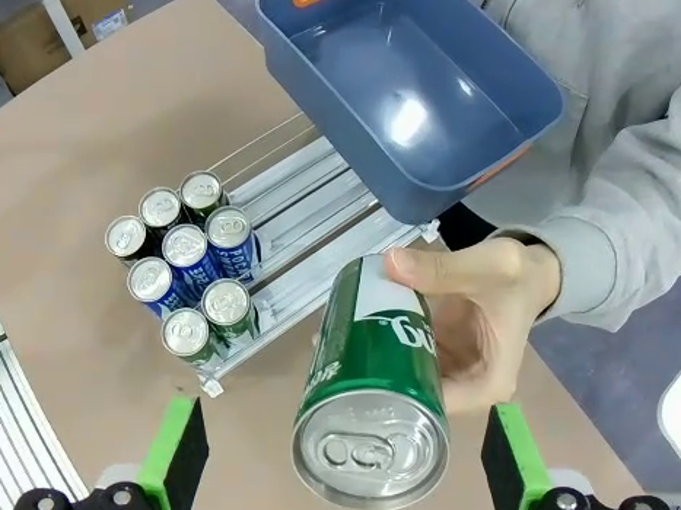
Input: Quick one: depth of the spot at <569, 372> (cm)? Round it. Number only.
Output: 157
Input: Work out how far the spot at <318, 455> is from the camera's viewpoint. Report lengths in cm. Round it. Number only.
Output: 17
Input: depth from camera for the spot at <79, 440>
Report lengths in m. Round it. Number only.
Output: 0.62
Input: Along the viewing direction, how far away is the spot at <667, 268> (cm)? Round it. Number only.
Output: 37
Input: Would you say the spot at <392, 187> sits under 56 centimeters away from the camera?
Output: Yes
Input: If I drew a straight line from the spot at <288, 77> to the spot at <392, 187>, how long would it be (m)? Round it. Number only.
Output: 0.17
